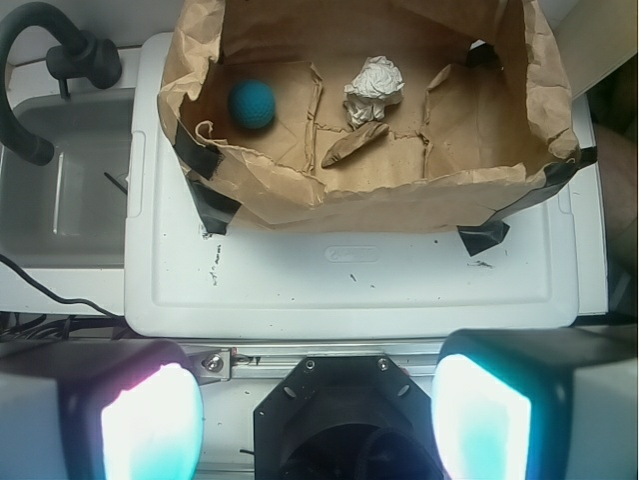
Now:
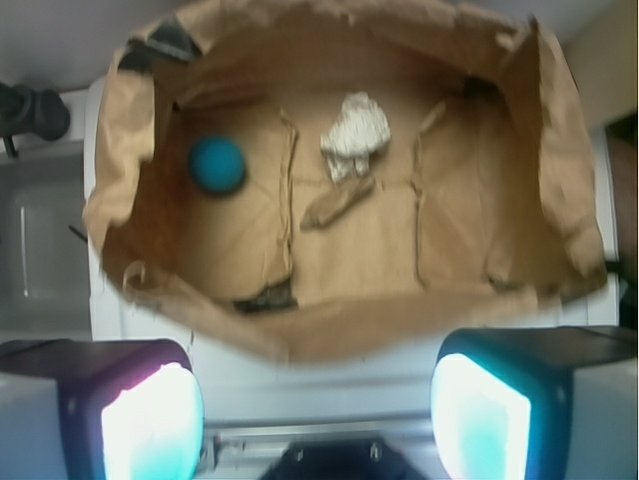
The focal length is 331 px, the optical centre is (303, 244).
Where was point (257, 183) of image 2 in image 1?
[285, 126]
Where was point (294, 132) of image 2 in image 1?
[320, 86]
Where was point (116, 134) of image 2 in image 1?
[189, 42]
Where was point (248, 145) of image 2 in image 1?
[280, 95]
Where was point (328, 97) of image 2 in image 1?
[351, 60]
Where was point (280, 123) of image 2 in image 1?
[309, 78]
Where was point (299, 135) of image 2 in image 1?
[324, 90]
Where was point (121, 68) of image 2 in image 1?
out of view
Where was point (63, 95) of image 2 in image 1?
[119, 50]
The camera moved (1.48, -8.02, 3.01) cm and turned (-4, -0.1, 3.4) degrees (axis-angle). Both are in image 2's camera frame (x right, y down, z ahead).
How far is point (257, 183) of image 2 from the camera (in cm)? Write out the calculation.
Match in image 1: (285, 126)
Lens distortion: small
Corrected for the turn = (285, 126) rotated by (4, 0.1, -3.4) degrees = (277, 101)
Shift in y = 101 − 183 = -82 px
Pixels from centre = 101 − 244 = -143 px
Depth = (focal length × move down − pixels from centre × move ahead) ÷ shift = (331 × (-8.02) − (-143) × 3.01) ÷ (-82) = (-2654.62 − (-430.43)) ÷ (-82) = -2224.19 ÷ (-82) = 27.1 cm
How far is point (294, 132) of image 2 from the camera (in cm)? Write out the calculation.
Match in image 1: (320, 86)
Lens distortion: small
Corrected for the turn = (320, 86) rotated by (4, 0.1, -3.4) degrees = (311, 56)
Shift in y = 56 − 132 = -76 px
Pixels from centre = 56 − 244 = -188 px
Depth = (focal length × move down − pixels from centre × move ahead) ÷ shift = (331 × (-8.02) − (-188) × 3.01) ÷ (-76) = (-2654.62 − (-565.88)) ÷ (-76) = -2088.74 ÷ (-76) = 27.5 cm
